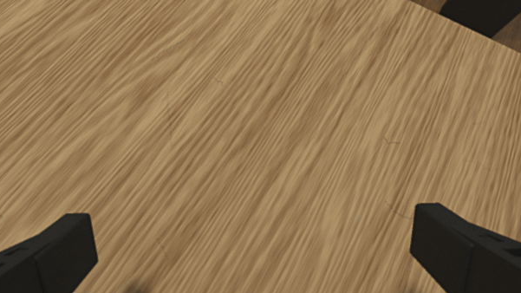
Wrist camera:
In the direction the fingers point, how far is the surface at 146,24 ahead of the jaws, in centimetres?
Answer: 10.3 centimetres
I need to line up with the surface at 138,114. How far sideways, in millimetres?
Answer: Left: 61 millimetres
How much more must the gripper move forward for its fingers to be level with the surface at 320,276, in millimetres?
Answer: 25 millimetres
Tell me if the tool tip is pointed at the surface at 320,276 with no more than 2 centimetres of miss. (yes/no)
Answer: No
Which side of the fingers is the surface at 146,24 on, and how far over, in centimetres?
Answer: Left: 6.4 centimetres
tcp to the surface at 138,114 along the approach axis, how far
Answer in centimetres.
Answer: 6.7 centimetres
